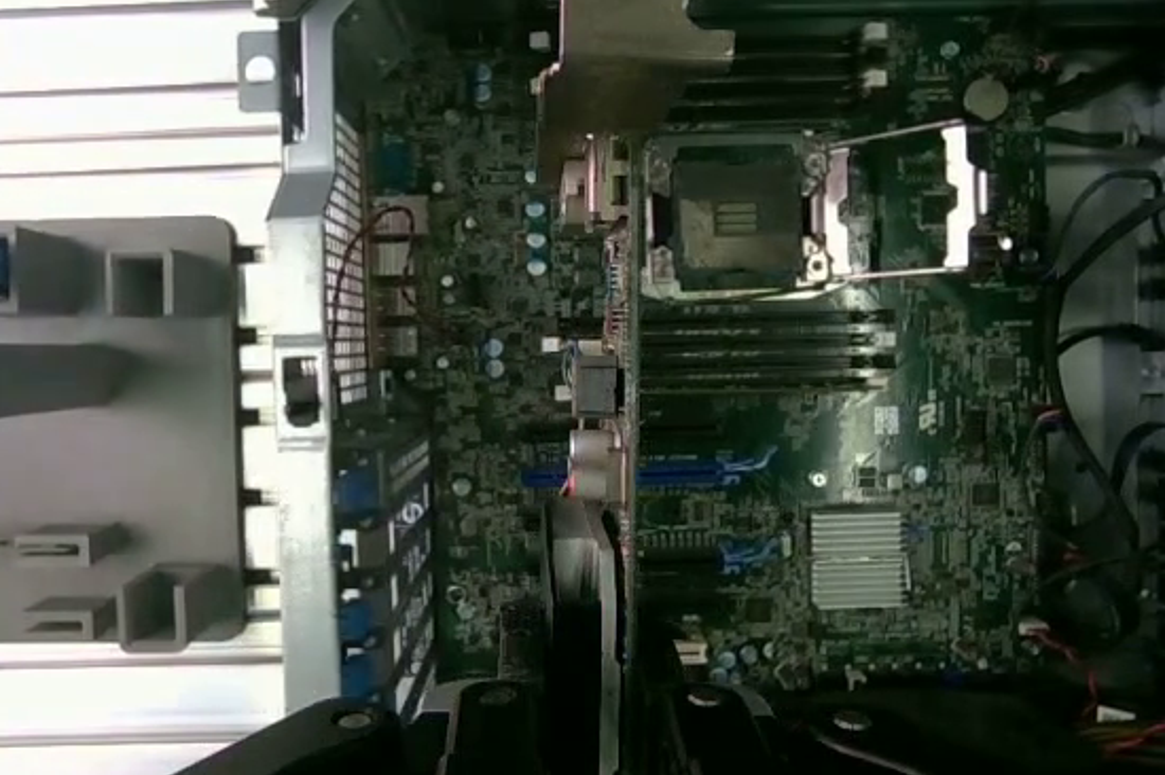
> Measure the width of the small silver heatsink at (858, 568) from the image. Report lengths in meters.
I'd estimate 0.043 meters.
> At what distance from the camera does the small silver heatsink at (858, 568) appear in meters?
0.381 meters, roughly.
